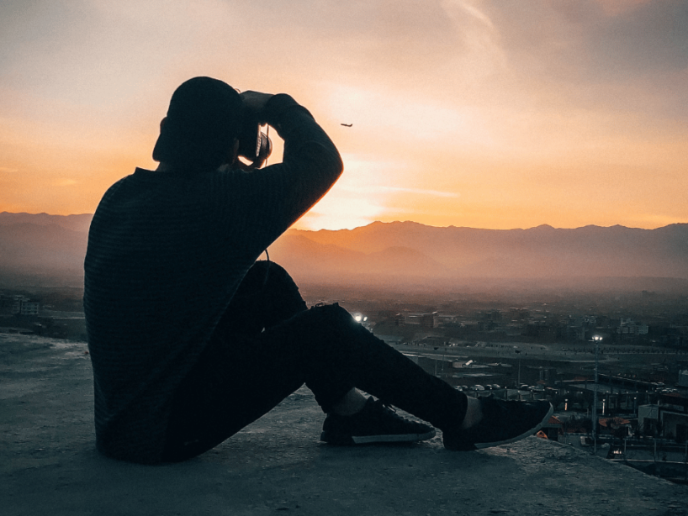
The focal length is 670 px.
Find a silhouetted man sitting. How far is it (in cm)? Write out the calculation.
Location: (236, 304)
Opposite edges: (122, 181), (453, 449)
Apparent span = √((453 − 122)² + (449 − 181)²) = 426 px
True span ≈ 103.4 cm
Distance from the camera = focal length × true span / apparent span = 670 × 103.4 / 426 = 162.6 cm
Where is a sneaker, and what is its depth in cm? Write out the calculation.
Location: (373, 427)
Opposite edges: (323, 427), (433, 428)
Apparent span = √((433 − 323)² + (428 − 427)²) = 110 px
True span ≈ 30.2 cm
Distance from the camera = focal length × true span / apparent span = 670 × 30.2 / 110 = 183.9 cm
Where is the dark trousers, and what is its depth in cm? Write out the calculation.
Location: (291, 362)
Opposite edges: (180, 382), (462, 393)
Apparent span = √((462 − 180)² + (393 − 382)²) = 282 px
True span ≈ 70.7 cm
Distance from the camera = focal length × true span / apparent span = 670 × 70.7 / 282 = 168.0 cm
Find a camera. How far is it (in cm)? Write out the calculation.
Location: (253, 141)
Opposite edges: (246, 110), (259, 166)
Apparent span = √((259 − 246)² + (166 − 110)²) = 57 px
True span ≈ 16.0 cm
Distance from the camera = focal length × true span / apparent span = 670 × 16.0 / 57 = 188.1 cm
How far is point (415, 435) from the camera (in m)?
1.86
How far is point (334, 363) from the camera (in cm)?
171.6
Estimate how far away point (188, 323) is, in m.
1.55
